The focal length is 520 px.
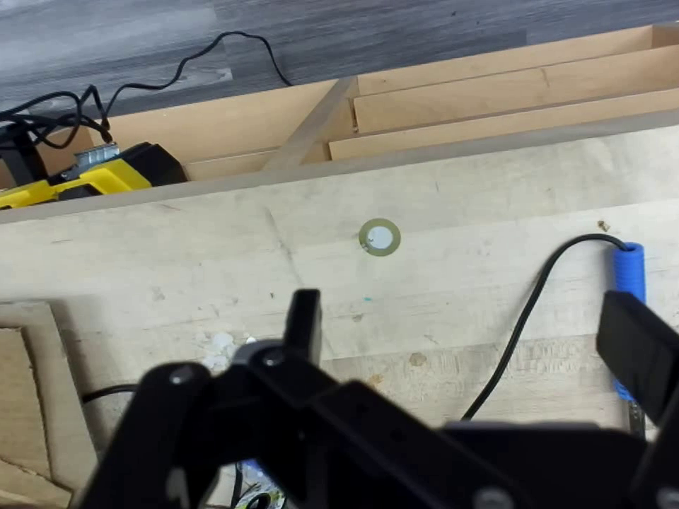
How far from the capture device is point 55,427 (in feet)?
1.303

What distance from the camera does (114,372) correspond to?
1.327 ft

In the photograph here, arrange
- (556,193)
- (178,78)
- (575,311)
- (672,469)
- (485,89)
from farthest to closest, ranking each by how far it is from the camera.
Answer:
(178,78) > (485,89) > (575,311) > (556,193) > (672,469)

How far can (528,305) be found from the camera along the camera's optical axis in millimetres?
331

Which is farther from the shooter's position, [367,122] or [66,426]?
[367,122]

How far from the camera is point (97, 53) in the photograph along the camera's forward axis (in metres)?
1.214

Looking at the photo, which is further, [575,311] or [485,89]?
[485,89]

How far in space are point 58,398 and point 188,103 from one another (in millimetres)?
982

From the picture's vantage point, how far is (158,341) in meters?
0.387

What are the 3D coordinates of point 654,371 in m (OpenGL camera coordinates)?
(0.079, -0.029, -0.127)

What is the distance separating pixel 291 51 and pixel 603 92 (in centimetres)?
65.6

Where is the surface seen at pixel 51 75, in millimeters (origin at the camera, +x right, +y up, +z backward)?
(-671, 418, -1250)

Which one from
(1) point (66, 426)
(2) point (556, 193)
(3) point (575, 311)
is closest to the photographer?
(2) point (556, 193)

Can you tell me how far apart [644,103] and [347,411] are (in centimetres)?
62.1

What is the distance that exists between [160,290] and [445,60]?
846 mm

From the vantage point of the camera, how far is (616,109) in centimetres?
57.8

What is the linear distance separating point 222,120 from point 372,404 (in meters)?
1.127

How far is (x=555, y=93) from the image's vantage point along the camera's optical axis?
2.901 feet

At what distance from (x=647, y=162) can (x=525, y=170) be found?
6.9cm

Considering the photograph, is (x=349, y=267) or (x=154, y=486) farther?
(x=349, y=267)

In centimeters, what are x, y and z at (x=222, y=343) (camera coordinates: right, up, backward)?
(-8.5, -6.4, -38.1)

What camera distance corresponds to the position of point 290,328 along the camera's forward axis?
13.3 centimetres

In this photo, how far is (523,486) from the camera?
0.079 metres
